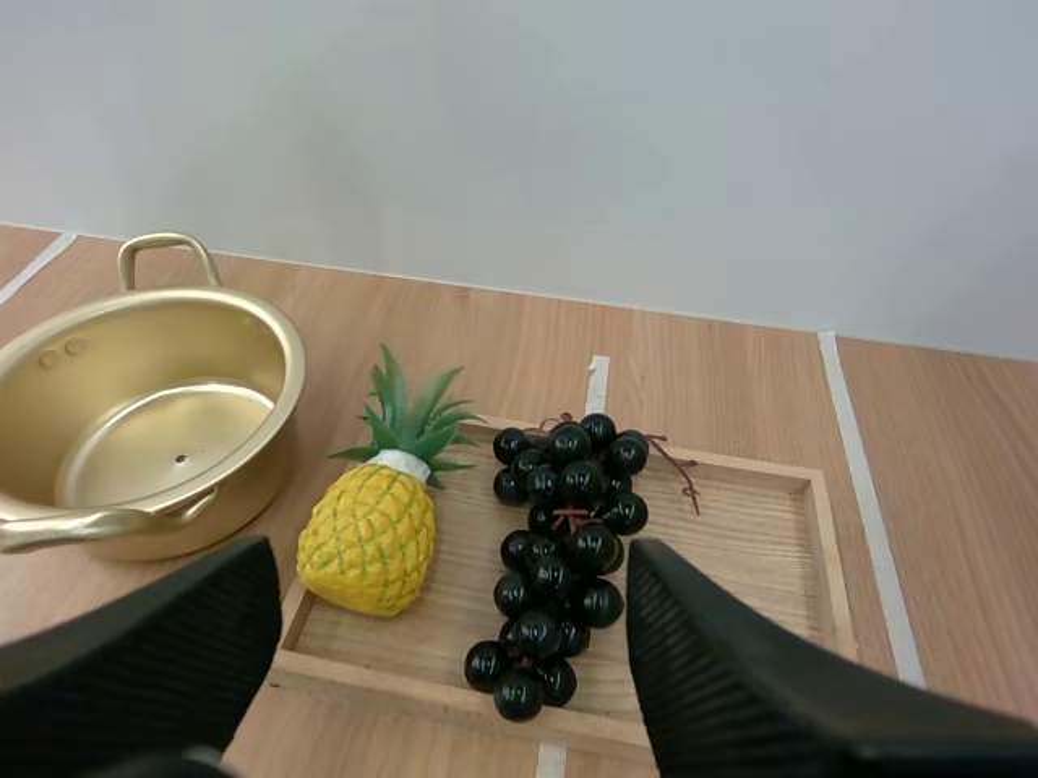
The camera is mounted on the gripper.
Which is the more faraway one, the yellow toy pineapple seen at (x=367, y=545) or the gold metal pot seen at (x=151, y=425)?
The gold metal pot.
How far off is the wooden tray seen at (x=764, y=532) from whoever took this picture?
13.5 in.
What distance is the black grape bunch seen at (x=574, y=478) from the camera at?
11.3 in.
